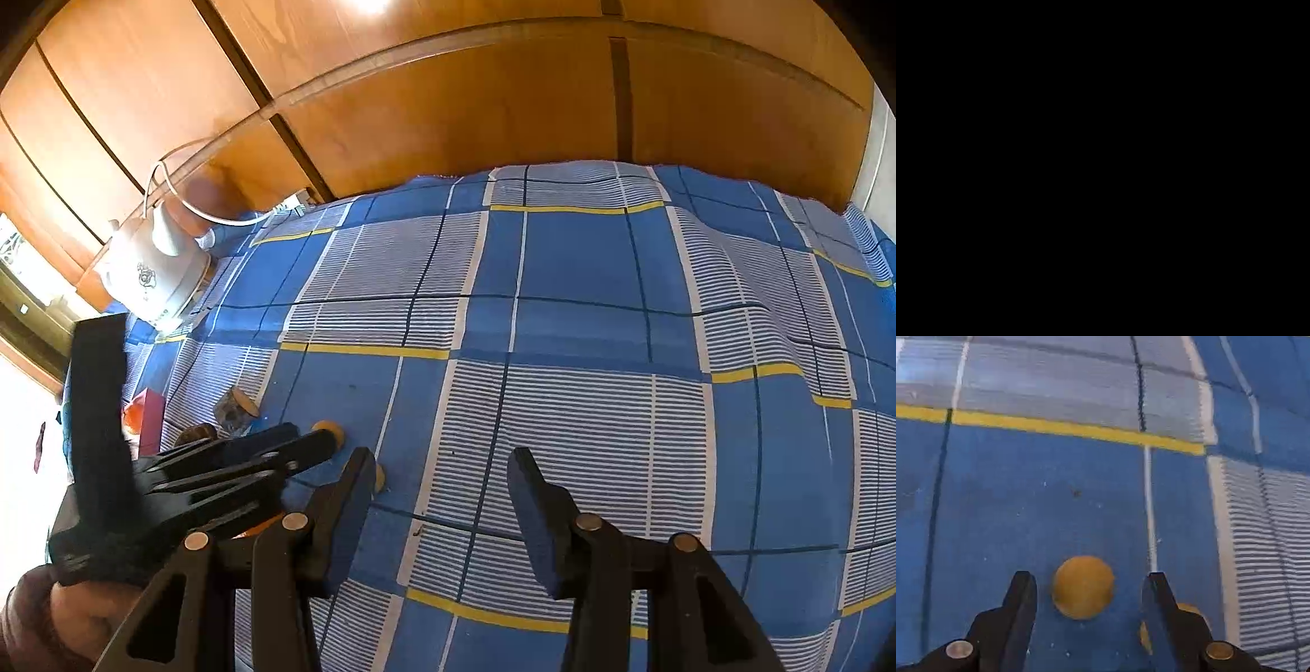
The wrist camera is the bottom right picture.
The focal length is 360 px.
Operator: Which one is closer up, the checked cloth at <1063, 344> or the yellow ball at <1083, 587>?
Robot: yellow ball
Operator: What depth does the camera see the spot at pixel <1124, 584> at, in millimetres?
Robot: 152
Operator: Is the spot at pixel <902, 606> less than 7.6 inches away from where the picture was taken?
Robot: Yes
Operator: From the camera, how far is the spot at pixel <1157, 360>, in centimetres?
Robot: 20.2
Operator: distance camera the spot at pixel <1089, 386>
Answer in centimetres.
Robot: 18.0
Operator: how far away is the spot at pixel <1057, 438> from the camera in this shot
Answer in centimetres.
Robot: 16.4
